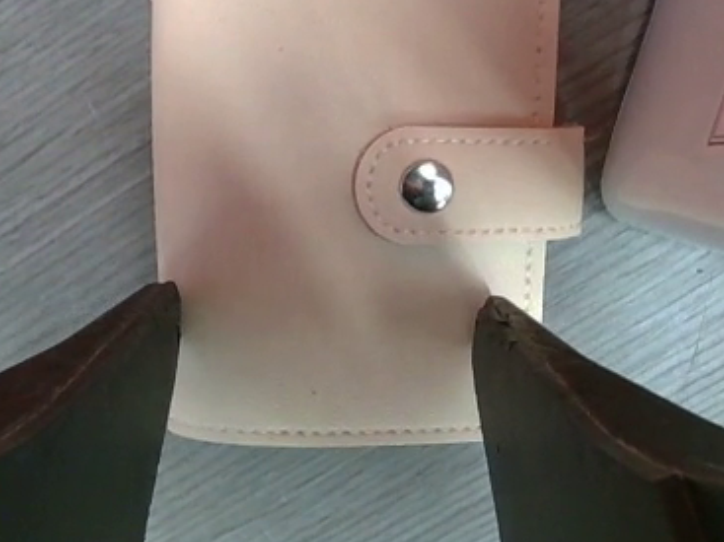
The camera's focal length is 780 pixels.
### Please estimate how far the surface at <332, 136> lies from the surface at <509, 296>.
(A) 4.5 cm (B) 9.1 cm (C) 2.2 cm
(A) 4.5 cm

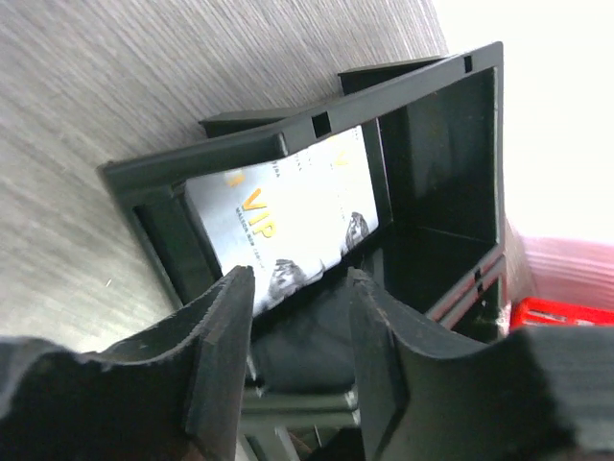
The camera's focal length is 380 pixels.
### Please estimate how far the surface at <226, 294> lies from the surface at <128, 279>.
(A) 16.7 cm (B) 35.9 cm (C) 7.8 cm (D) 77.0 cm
(C) 7.8 cm

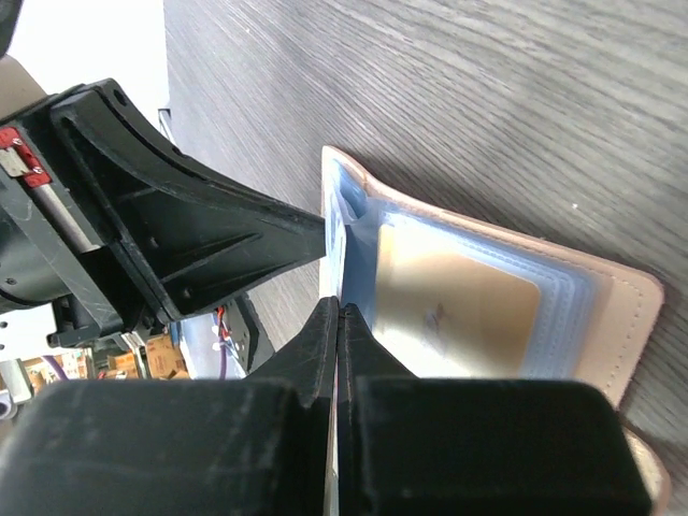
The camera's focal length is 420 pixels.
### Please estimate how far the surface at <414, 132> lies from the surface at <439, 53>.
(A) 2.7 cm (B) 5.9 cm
(A) 2.7 cm

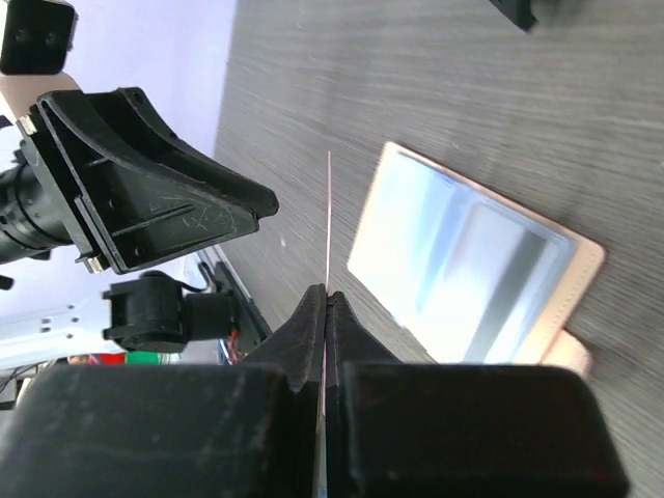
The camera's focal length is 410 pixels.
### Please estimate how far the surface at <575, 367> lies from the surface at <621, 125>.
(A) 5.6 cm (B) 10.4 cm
(B) 10.4 cm

